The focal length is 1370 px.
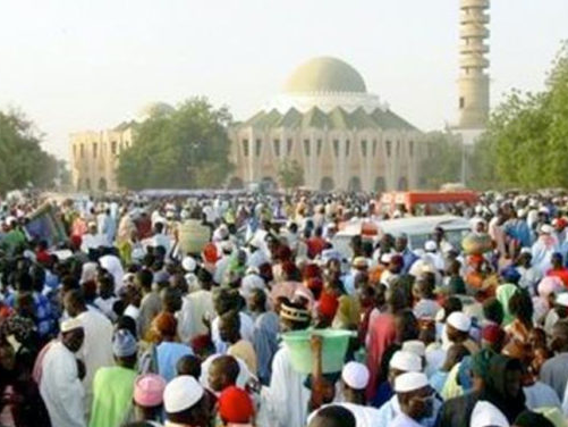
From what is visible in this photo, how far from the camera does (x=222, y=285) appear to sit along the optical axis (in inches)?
493

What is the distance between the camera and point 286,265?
37.5 ft

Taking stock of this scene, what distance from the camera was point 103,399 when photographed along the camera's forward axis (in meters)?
7.19

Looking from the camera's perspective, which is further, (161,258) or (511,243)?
(511,243)

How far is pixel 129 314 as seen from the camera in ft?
33.0

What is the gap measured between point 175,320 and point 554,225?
11.4m

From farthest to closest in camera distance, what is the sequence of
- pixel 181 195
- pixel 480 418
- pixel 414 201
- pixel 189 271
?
pixel 181 195
pixel 414 201
pixel 189 271
pixel 480 418

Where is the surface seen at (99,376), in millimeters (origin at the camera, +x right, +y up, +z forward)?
(-982, -864, 7281)

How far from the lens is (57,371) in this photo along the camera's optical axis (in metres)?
7.70

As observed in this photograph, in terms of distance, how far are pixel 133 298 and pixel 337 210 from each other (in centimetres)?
1851

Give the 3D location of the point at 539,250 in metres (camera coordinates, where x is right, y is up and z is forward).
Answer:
(2.79, -0.40, 15.06)

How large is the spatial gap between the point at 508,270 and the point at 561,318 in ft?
10.2

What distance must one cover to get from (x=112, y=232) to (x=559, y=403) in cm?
1645

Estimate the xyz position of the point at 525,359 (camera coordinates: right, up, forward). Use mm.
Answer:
(1314, -793, 7487)

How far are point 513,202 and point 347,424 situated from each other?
2644 centimetres

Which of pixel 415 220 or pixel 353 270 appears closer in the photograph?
pixel 353 270

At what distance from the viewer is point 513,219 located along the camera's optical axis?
2000cm

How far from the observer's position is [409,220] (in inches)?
758

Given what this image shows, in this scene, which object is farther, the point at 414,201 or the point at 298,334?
the point at 414,201

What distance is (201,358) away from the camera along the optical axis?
8057 millimetres

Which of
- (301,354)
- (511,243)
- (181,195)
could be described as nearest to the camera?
(301,354)

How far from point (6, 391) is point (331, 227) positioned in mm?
13811

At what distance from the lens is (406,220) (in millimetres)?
19353
